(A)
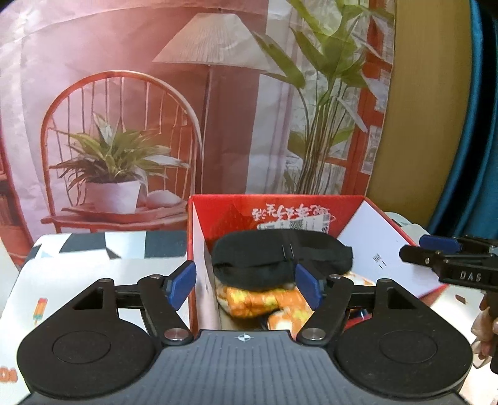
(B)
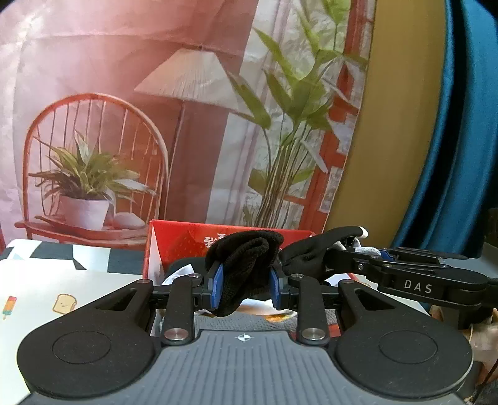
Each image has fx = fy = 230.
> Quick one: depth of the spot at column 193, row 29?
37.1cm
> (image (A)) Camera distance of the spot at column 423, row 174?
54.5cm
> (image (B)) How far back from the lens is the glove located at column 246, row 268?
12.9cm
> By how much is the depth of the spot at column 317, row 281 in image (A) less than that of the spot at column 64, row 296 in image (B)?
17.0cm
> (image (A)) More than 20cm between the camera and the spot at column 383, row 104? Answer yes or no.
yes
